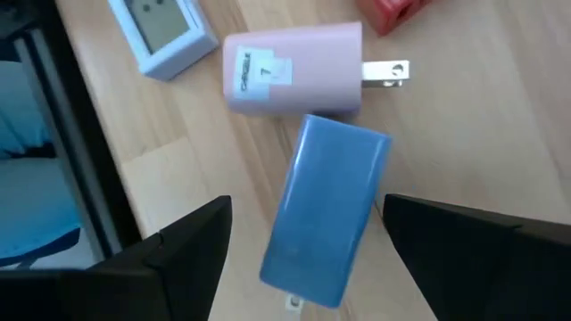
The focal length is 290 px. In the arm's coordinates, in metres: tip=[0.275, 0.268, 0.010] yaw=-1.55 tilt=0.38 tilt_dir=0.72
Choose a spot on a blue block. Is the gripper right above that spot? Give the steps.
Blue block: pixel (328, 209)
Spot straight below the gripper: (312, 207)
Offset right in the picture ≈ 0.008 m
Offset up in the picture ≈ 0.006 m
Picture right, in the arm's axes = (cos(yaw), sin(yaw)) = (cos(-1.55), sin(-1.55)) = (0.021, -1.000)
Picture up, in the arm's axes = (-sin(yaw), cos(yaw)) = (1.000, 0.021)
Move = offset right · picture right + offset up · picture up = 0.008 · (0.021, -1.000) + 0.006 · (1.000, 0.021) = (0.006, -0.008) m
Goal = tip + move = (0.275, 0.268) + (0.006, -0.008) = (0.281, 0.260) m
Length of the move = √(0.006² + (-0.008)²) = 0.010 m
Lined up (within 0.02 m)? 0.010 < 0.02, so yes
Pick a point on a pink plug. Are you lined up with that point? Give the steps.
Pink plug: pixel (294, 69)
Spot straight below the gripper: (312, 207)
Offset right in the picture ≈ -0.002 m
Offset up in the picture ≈ 0.047 m
Picture right, in the arm's axes = (cos(yaw), sin(yaw)) = (cos(-1.55), sin(-1.55)) = (0.021, -1.000)
Picture up, in the arm's axes = (-sin(yaw), cos(yaw)) = (1.000, 0.021)
Move = offset right · picture right + offset up · picture up = -0.002 · (0.021, -1.000) + 0.047 · (1.000, 0.021) = (0.047, 0.003) m
Goal = tip + move = (0.275, 0.268) + (0.047, 0.003) = (0.322, 0.271) m
Length of the move = √(0.047² + 0.003²) = 0.047 m
Lined up (within 0.02 m)? 0.047 ≥ 0.02, so no
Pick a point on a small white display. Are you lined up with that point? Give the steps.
Small white display: pixel (163, 33)
Spot straight below the gripper: (312, 207)
Offset right in the picture ≈ -0.068 m
Offset up in the picture ≈ 0.072 m
Picture right, in the arm's axes = (cos(yaw), sin(yaw)) = (cos(-1.55), sin(-1.55)) = (0.021, -1.000)
Picture up, in the arm's axes = (-sin(yaw), cos(yaw)) = (1.000, 0.021)
Move = offset right · picture right + offset up · picture up = -0.068 · (0.021, -1.000) + 0.072 · (1.000, 0.021) = (0.071, 0.070) m
Goal = tip + move = (0.275, 0.268) + (0.071, 0.070) = (0.346, 0.338) m
Length of the move = √(0.071² + 0.070²) = 0.100 m
Lined up (within 0.02 m)? 0.100 ≥ 0.02, so no
